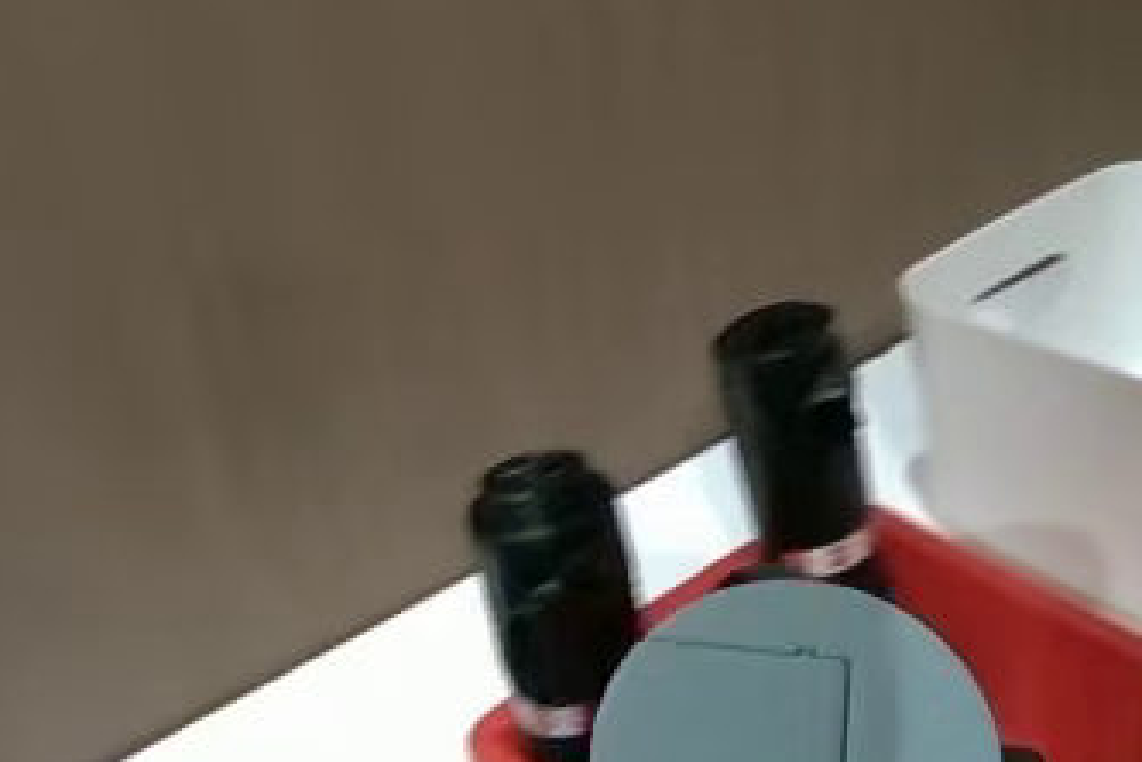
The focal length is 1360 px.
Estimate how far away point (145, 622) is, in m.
0.502
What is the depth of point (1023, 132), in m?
0.770
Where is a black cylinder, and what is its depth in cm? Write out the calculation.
Position in the image: (543, 513)
Edge pixels: (495, 626), (629, 596)
Size in the image = sqrt((629 - 495)**2 + (626 - 596)**2) = 137 px
Actual size ~ 3.7 cm
Distance = focal length * actual size / size in the image = 1360 * 3.7 / 137 = 36.7 cm
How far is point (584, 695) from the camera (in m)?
0.373
